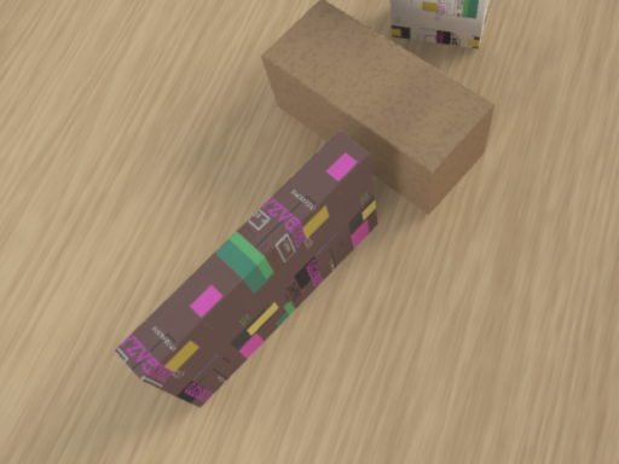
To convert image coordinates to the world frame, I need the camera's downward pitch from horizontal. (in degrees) 66
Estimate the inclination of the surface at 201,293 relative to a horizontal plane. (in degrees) 0
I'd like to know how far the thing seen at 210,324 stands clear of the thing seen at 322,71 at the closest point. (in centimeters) 2.1
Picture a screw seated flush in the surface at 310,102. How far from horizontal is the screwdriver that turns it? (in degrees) 0
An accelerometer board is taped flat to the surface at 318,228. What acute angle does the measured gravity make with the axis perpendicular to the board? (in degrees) 90
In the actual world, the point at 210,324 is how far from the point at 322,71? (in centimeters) 14.5
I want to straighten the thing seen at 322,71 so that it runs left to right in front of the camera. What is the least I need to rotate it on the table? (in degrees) 43
